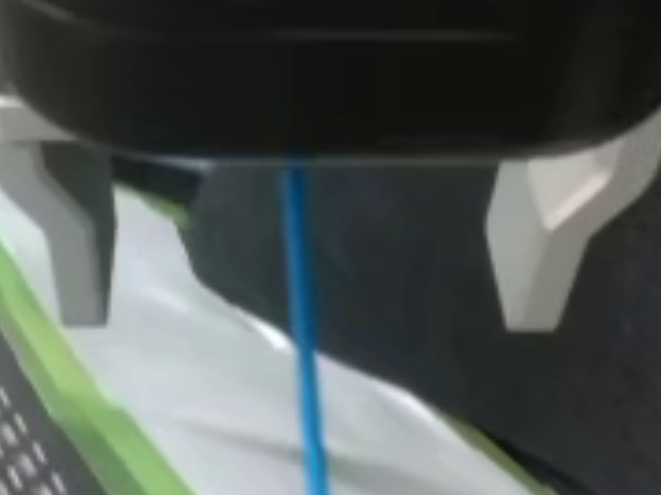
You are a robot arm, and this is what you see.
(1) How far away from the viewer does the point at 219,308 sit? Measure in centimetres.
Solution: Around 88.9 cm
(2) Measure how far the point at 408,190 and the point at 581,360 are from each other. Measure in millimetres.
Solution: Around 183 mm
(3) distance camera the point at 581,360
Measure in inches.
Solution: Around 33.8 in
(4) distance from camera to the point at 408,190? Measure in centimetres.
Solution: Around 89.3 cm
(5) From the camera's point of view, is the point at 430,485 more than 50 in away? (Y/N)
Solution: N
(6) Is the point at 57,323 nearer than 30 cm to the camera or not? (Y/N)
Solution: N
